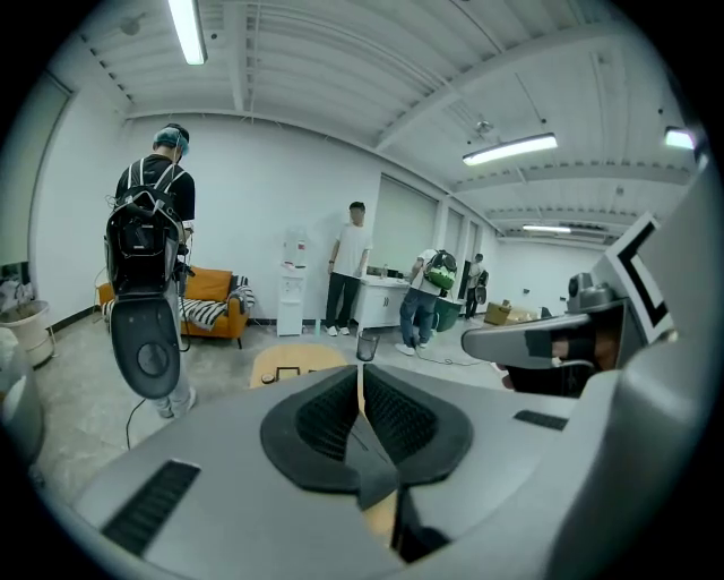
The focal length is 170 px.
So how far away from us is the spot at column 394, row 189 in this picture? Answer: 263 cm
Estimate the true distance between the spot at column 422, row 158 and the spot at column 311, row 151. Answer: 167 cm
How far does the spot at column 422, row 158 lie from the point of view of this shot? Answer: 221 cm
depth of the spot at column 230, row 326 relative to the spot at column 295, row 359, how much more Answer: 45 cm
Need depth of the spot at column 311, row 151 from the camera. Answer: 180 cm
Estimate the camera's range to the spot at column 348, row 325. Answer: 229 cm
